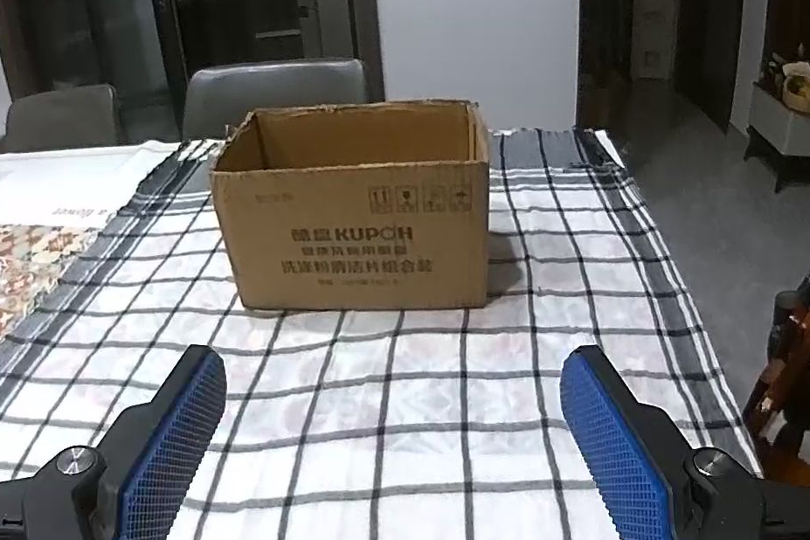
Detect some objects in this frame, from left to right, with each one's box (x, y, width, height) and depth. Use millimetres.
1. gray chair: [183, 59, 184, 81]; 954 mm
2. cardboard box: [211, 100, 277, 209]; 432 mm

